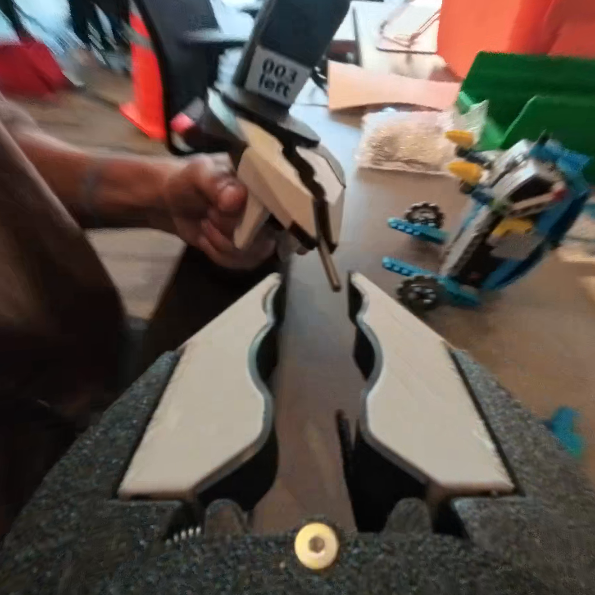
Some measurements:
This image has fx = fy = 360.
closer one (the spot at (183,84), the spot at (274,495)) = The spot at (274,495)
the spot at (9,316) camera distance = 0.22 m
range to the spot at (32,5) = 3.40 m
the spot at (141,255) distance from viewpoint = 1.50 m
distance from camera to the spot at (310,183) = 0.20 m
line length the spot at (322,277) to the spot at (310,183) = 0.15 m
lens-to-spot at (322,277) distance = 0.34 m
